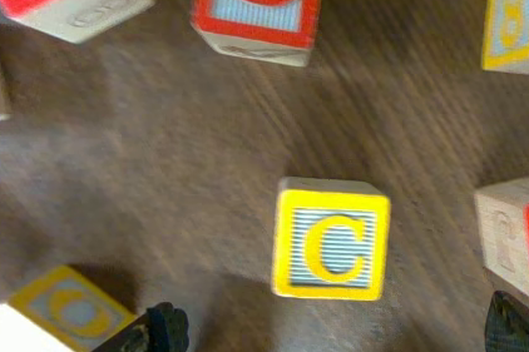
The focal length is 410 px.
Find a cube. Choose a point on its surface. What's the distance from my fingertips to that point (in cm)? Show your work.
Where the fingertips would meet: pixel (318, 323), depth ≈ 9.5 cm
Cube: pixel (331, 228), depth ≈ 11.0 cm
Ahead = object depth - fingertip depth = 11.0 - 9.5 = 1.5 cm
Right of the fingertips ≈ 0.3 cm
Down from the fingertips ≈ -2.1 cm
Total distance = sqrt(ahead^2 + right^2 + down^2) = sqrt(1.5^2 + 0.3^2 + (-2.1)^2) = 2.6 cm
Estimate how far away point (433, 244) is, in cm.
14.7
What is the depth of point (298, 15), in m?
0.10
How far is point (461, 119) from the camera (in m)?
0.14
